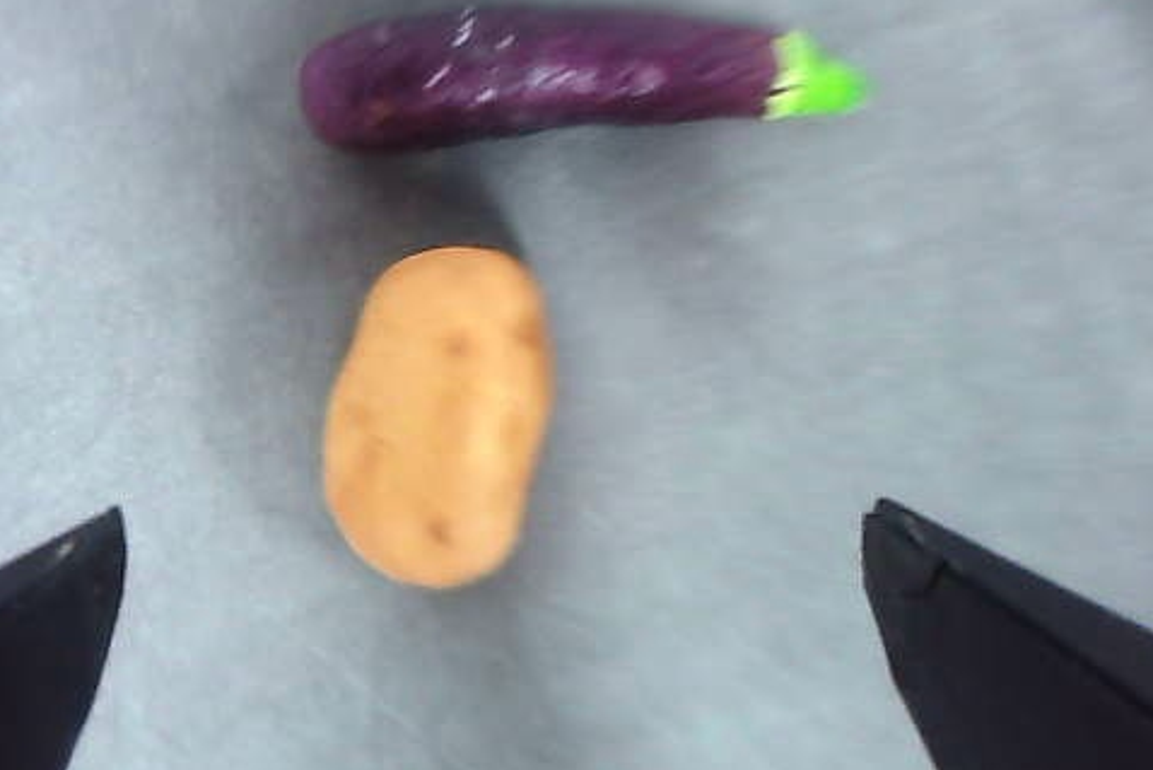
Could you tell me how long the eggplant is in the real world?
Roughly 156 millimetres.

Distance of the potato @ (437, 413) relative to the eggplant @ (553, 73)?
About 107 millimetres apart.

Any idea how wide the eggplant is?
About 34 millimetres.

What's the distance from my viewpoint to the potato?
Maybe 281 millimetres.

